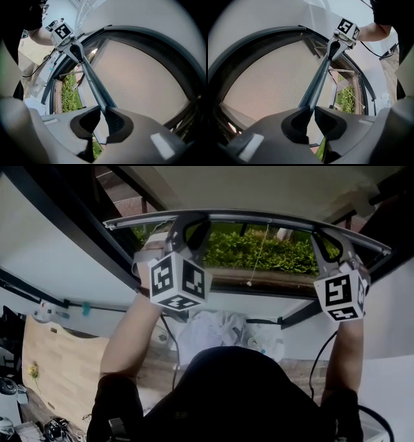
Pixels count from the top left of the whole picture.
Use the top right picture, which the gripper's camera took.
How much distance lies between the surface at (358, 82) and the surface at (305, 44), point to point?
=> 71.6 centimetres
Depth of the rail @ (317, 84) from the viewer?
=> 13.5 centimetres
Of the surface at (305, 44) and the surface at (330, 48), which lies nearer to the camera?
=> The surface at (330, 48)
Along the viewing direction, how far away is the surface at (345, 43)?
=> 15.5 centimetres
